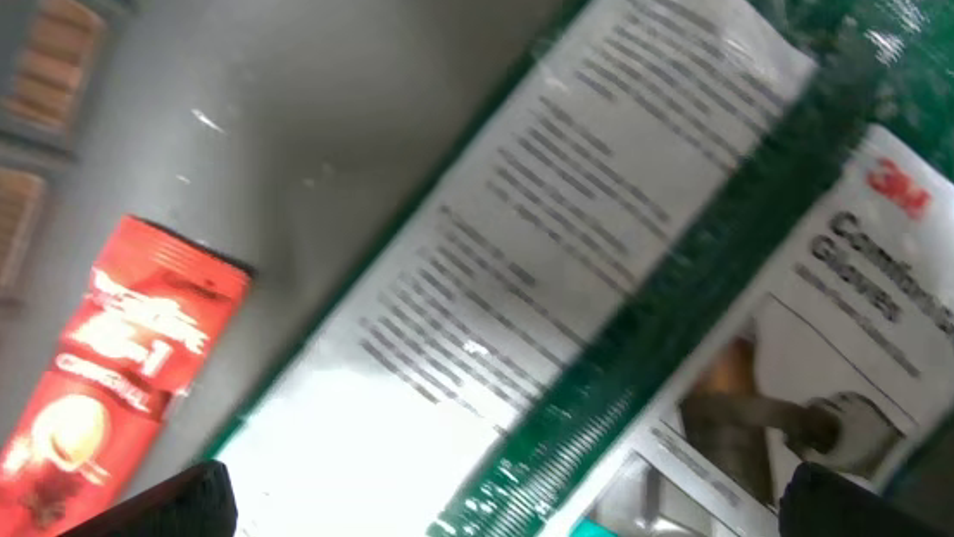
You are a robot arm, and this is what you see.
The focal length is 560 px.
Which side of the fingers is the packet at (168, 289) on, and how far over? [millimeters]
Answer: left 84
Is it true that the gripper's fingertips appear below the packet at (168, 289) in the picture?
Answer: yes
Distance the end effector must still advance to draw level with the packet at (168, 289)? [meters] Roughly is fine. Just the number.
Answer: 0.05
